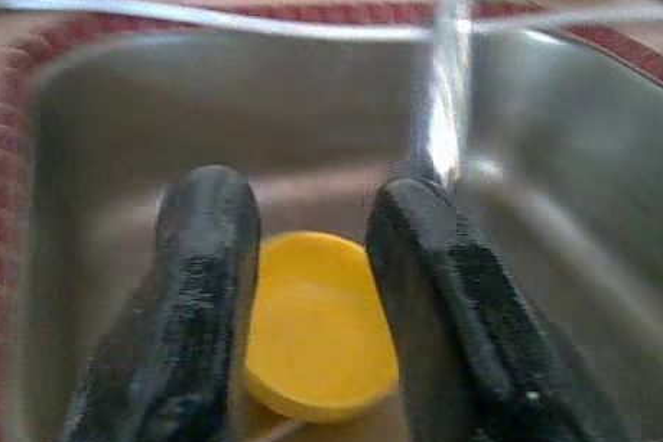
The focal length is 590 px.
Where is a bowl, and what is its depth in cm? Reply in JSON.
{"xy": [317, 322], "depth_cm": 32.2}
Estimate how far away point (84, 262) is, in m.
0.359
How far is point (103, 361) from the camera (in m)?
0.061
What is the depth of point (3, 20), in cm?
35.1
